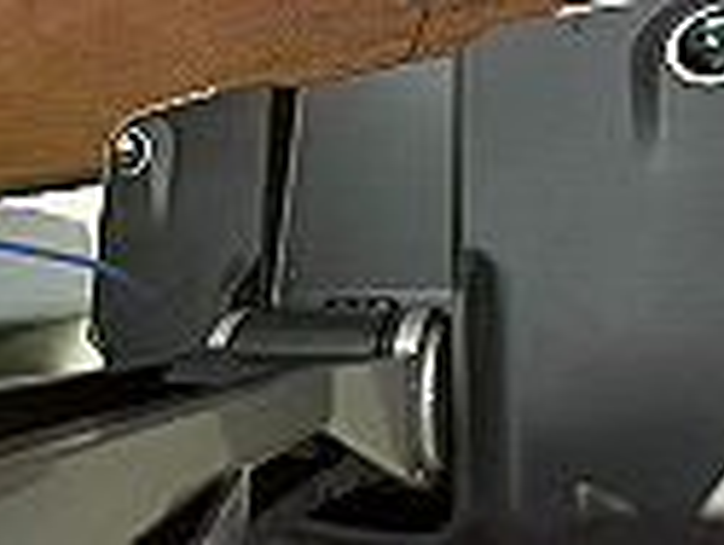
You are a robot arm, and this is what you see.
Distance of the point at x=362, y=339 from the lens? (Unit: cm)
35.0 cm
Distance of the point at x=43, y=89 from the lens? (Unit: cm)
102.2 cm
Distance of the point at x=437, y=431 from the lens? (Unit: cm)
34.0 cm
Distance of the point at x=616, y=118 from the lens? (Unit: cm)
40.0 cm
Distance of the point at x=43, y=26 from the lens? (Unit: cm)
100.2 cm
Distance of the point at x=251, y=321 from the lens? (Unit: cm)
39.3 cm
